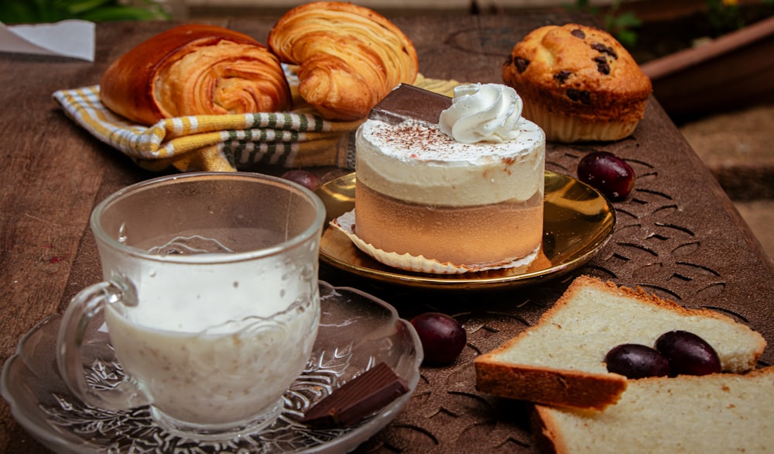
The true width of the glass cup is 0.084 m.
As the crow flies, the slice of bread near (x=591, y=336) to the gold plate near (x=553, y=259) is 0.070 m.
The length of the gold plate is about 0.126 m.
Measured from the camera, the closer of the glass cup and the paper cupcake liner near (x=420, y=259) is the glass cup.
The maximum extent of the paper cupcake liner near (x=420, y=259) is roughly 0.081 m.
